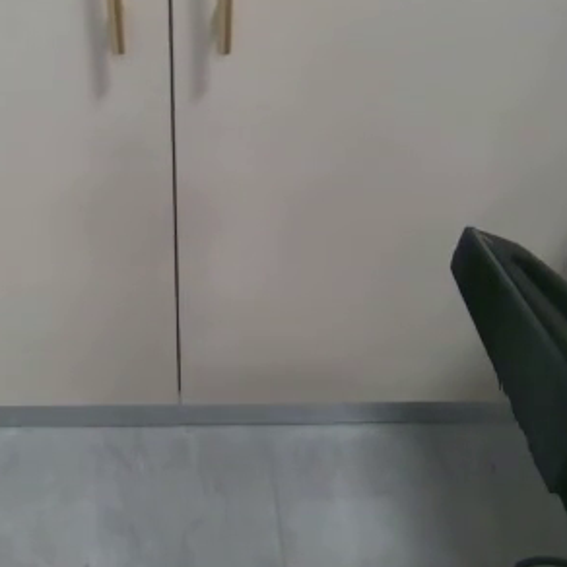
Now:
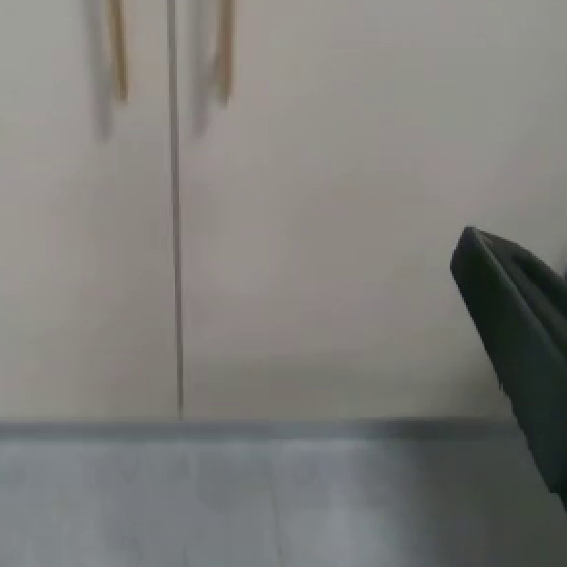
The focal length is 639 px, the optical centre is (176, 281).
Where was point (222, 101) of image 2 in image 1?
[221, 66]
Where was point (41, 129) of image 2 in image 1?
[35, 95]
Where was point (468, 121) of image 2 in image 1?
[475, 86]
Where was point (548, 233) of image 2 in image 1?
[553, 213]
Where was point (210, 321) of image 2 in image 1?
[210, 300]
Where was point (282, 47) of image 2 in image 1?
[283, 7]
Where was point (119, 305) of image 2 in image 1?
[116, 283]
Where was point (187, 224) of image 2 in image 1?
[186, 196]
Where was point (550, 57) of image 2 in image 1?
[559, 17]
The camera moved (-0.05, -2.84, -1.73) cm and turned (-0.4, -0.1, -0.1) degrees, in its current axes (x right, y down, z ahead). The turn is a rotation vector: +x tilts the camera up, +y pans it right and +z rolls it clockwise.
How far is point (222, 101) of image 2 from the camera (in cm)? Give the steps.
In image 1: (221, 66)
Lens distortion: small
Corrected for the turn = (221, 66) rotated by (0.4, 0.1, 0.1) degrees = (223, 61)
Shift in y = 61 - 101 = -40 px
Pixels from centre = 61 - 281 = -220 px
Depth = (focal length × move down - pixels from centre × move ahead) / shift = (639 × (-2.84) - (-220) × (-1.73)) / (-40) = (-1814.76 - 380.6) / (-40) = -2195.36 / (-40) = 54.9 cm
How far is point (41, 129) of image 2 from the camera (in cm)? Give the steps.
In image 1: (35, 95)
Lens distortion: small
Corrected for the turn = (35, 95) rotated by (0.4, 0.1, 0.1) degrees = (36, 90)
Shift in y = 90 - 129 = -39 px
Pixels from centre = 90 - 281 = -191 px
Depth = (focal length × move down - pixels from centre × move ahead) / shift = (639 × (-2.84) - (-191) × (-1.73)) / (-39) = (-1814.76 - 330.43) / (-39) = -2145.19 / (-39) = 55.0 cm
